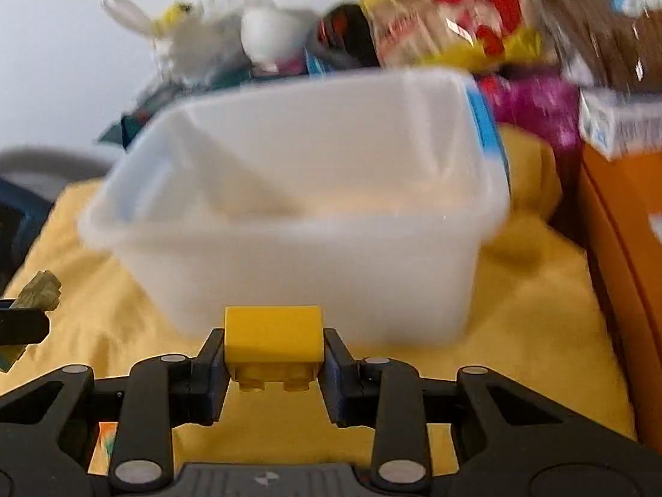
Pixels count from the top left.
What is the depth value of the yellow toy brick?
Maybe 12.1 cm.
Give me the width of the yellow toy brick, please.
I'd say 2.7 cm.
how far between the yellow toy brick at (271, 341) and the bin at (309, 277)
Roughly 14.6 cm in a straight line.
